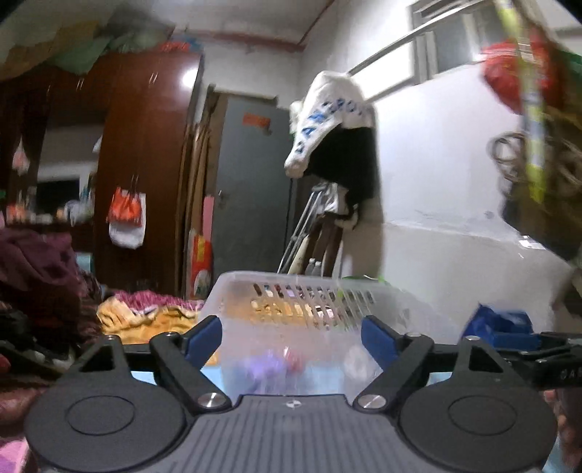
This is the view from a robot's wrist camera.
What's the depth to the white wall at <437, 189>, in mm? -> 923 mm
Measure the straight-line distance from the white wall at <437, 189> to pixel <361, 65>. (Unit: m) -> 0.800 m
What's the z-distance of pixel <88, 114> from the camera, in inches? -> 66.8 in
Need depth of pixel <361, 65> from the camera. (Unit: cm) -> 112.5 cm
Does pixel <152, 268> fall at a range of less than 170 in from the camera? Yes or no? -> yes
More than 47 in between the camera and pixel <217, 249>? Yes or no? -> yes
